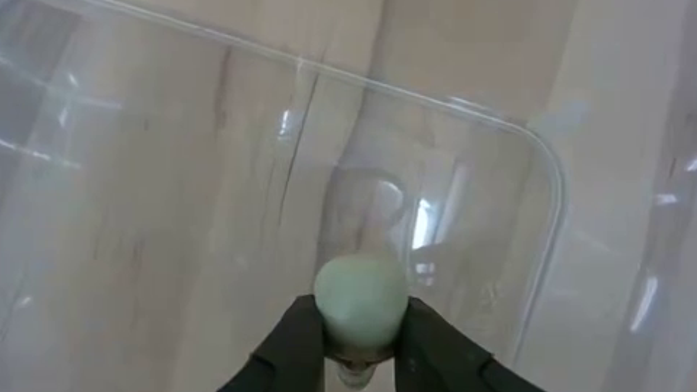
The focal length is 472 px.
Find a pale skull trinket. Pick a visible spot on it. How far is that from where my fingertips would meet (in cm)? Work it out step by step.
Where the fingertips would meet: pixel (360, 321), depth ≈ 11.0 cm
Pale skull trinket: pixel (359, 298), depth ≈ 9.4 cm
Ahead = object depth - fingertip depth = 9.4 - 11.0 = -1.6 cm
Right of the fingertips ≈ -0.2 cm
Down from the fingertips ≈ -0.7 cm
Straight-line distance = √(ahead² + right² + down²) = √((-1.6)² + (-0.2)² + (-0.7)²) = 1.8 cm
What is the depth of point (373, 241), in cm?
13.8
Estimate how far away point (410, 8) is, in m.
0.134
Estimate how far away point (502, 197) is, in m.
0.140
